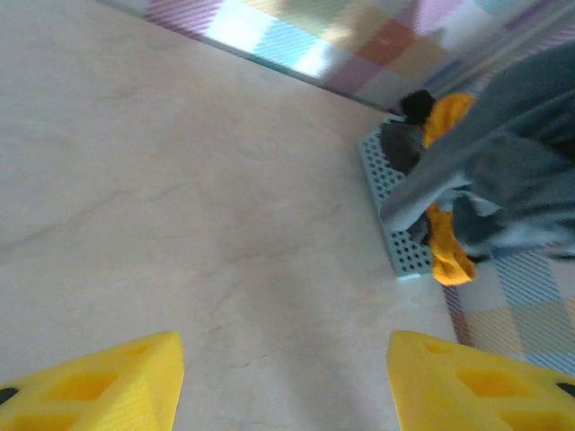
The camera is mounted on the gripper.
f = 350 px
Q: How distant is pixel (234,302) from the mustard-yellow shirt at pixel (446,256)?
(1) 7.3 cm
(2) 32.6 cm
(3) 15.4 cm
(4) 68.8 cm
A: 2
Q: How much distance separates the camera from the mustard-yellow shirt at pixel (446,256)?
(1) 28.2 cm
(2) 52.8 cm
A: 2
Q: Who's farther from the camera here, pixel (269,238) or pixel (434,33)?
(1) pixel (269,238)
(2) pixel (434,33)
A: 2
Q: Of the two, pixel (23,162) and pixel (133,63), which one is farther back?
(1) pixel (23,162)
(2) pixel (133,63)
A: 2
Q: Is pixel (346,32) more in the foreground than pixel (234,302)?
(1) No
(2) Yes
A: 1
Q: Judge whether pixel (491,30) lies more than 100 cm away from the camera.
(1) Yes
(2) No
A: 2
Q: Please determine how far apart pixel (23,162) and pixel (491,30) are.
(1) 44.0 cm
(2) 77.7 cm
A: 2
